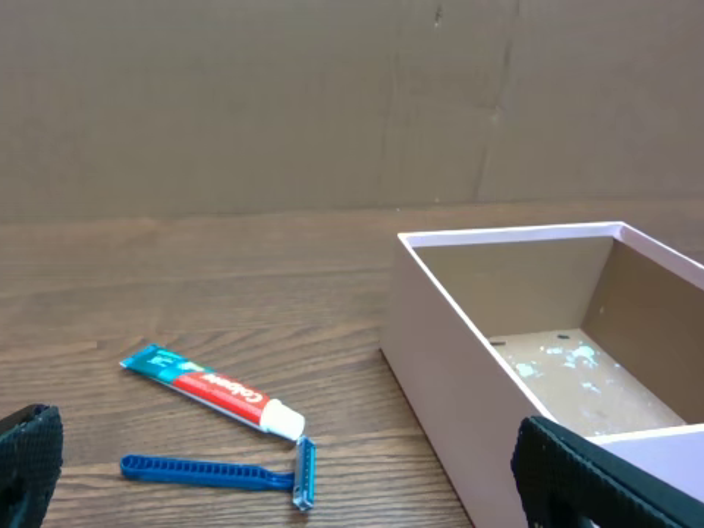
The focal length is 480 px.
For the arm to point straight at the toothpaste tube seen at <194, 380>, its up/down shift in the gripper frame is 14.3 cm down.
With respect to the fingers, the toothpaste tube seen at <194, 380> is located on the left.
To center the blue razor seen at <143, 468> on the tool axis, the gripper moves 8.2 cm left and 15.3 cm down.
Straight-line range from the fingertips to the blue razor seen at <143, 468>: 21.3 cm.
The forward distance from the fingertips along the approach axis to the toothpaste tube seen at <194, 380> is 18.8 cm.
